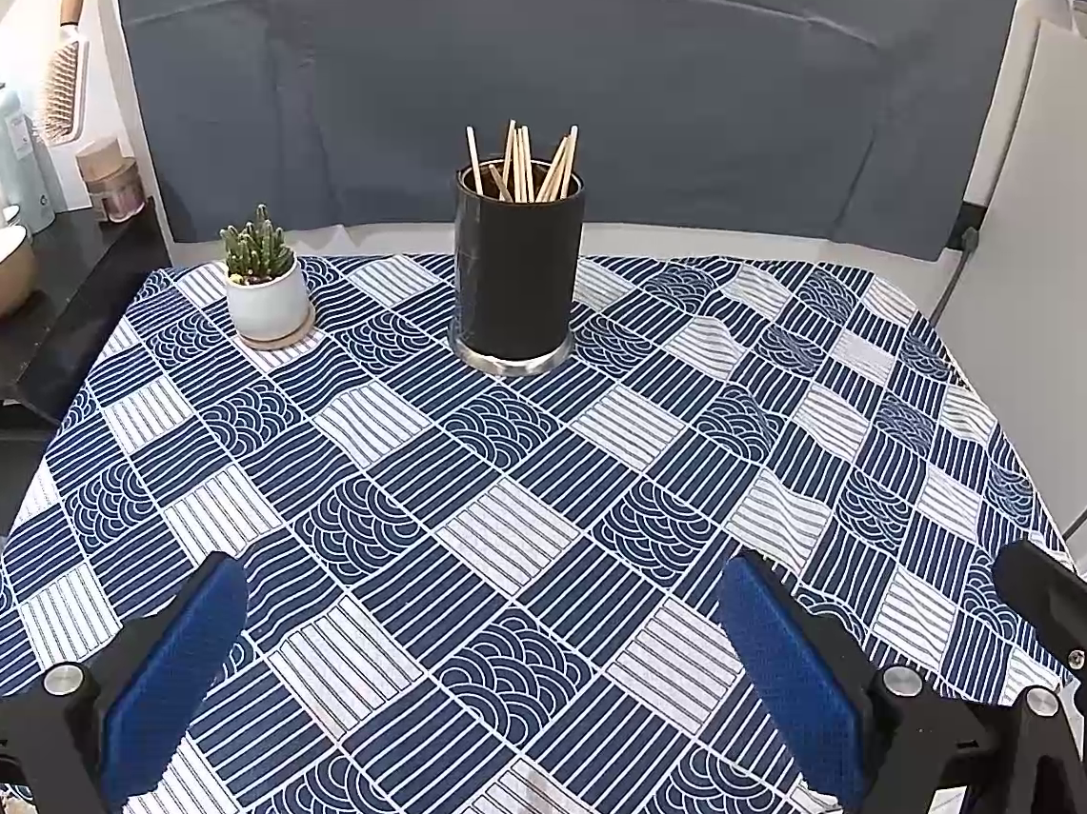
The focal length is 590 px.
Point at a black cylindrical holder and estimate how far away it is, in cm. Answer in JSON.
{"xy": [516, 251], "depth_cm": 44.6}
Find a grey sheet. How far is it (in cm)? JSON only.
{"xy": [765, 7], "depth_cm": 50.6}
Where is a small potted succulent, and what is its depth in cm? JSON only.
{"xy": [268, 289], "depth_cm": 49.5}
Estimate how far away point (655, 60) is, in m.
0.564
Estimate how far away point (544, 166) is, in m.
0.488
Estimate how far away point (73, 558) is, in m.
0.360
